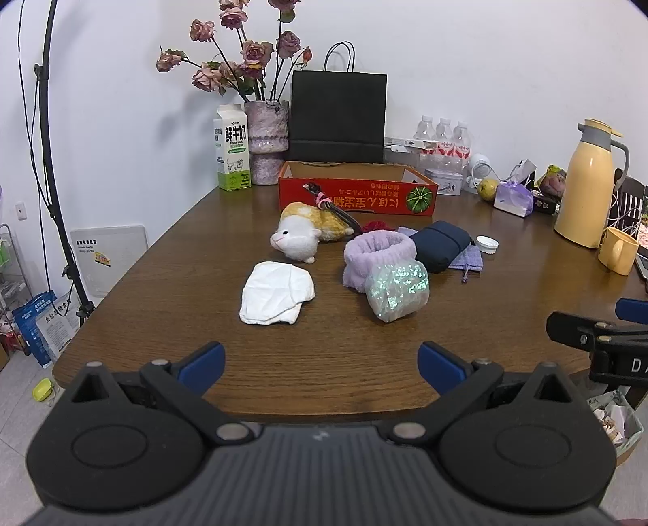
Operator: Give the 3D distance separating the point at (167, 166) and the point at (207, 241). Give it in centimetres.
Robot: 60.5 centimetres
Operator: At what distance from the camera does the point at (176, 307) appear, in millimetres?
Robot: 313 millimetres
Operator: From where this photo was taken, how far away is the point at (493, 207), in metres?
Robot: 0.726 metres
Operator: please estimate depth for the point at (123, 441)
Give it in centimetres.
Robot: 4.6 centimetres
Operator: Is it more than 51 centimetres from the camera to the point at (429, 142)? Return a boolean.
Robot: true
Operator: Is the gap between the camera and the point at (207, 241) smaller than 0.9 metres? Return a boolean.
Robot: true
